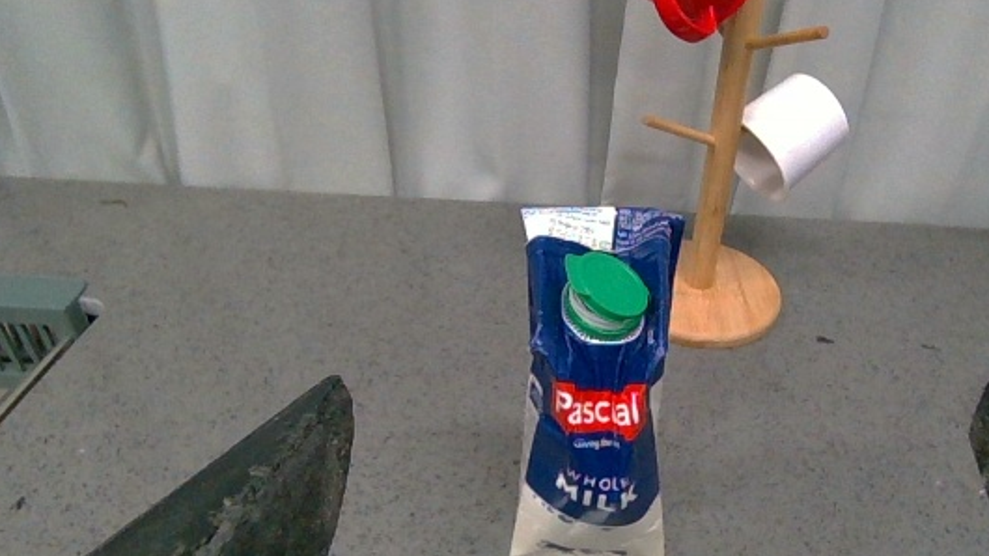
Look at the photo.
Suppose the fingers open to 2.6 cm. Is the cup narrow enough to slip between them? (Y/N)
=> N
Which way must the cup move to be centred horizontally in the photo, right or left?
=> left
